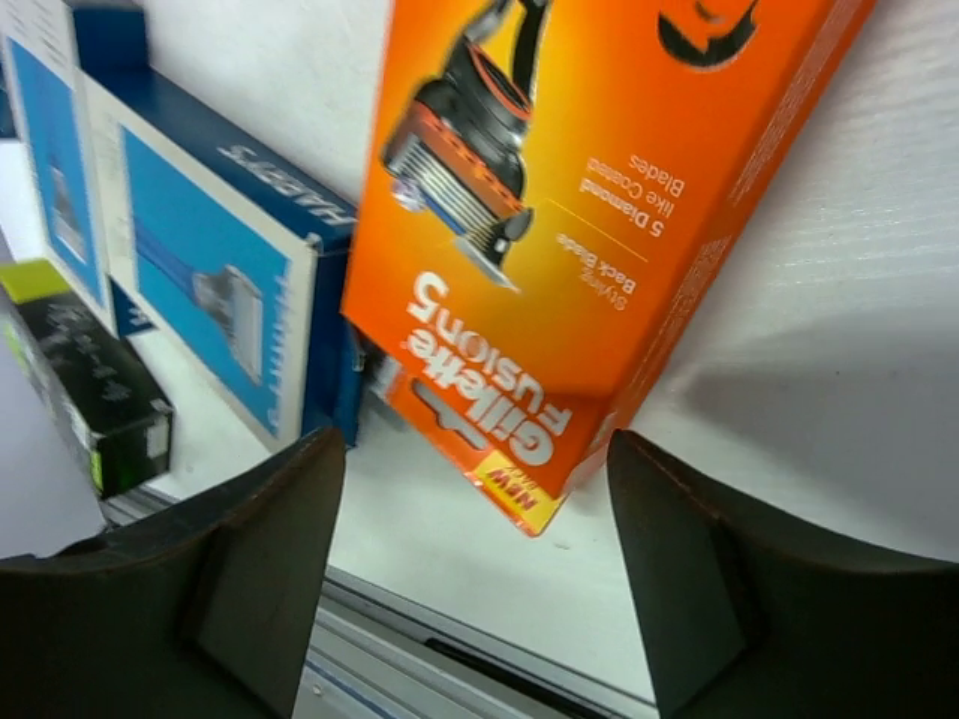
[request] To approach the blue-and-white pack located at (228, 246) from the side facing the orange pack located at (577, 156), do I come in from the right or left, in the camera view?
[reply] right
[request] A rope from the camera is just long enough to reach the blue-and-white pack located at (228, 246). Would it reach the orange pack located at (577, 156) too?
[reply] yes
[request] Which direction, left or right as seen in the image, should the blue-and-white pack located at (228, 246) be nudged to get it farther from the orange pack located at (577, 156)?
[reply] left
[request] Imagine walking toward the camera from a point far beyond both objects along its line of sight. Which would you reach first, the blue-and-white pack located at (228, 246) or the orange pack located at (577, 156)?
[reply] the blue-and-white pack
